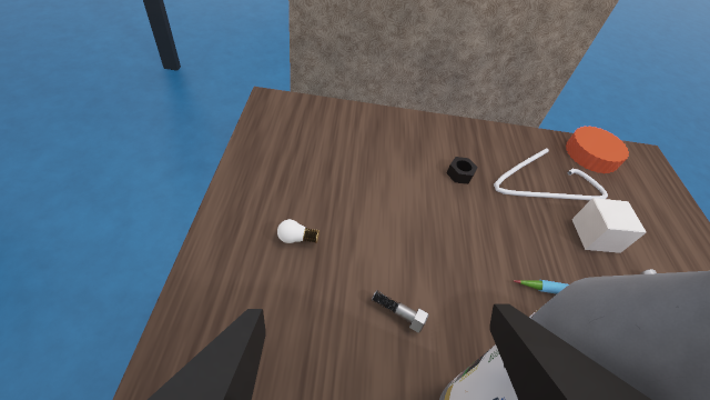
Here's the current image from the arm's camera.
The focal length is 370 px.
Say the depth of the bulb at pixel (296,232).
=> around 30.4 cm
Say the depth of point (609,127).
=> around 188.1 cm
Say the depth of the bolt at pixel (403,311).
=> around 27.5 cm
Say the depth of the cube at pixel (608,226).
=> around 32.4 cm
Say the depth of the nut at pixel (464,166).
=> around 39.5 cm
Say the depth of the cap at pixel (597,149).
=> around 42.2 cm
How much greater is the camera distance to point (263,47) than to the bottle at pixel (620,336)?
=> around 186.1 cm
